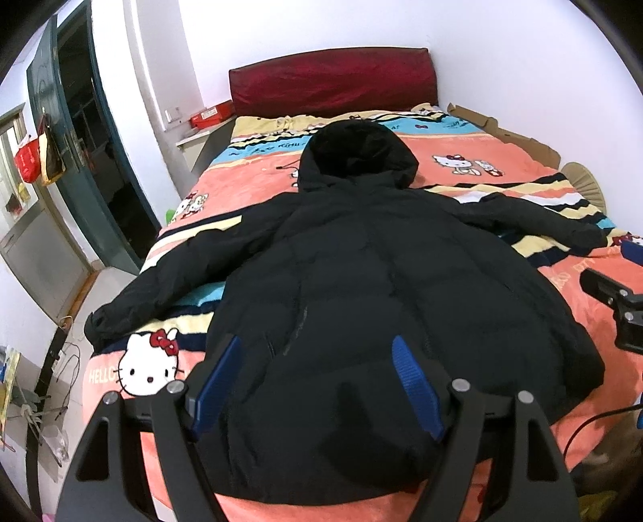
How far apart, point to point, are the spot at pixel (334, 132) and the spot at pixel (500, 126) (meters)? Best guess: 1.054 m.
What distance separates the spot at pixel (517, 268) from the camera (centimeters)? 29.2 cm or so.
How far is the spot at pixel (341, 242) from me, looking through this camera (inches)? I'd estimate 16.9 in.
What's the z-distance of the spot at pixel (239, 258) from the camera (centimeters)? Depth: 42.9 cm.
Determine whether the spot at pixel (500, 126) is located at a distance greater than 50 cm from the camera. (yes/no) Yes
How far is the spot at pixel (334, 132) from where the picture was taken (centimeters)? It's 56.1 cm away.
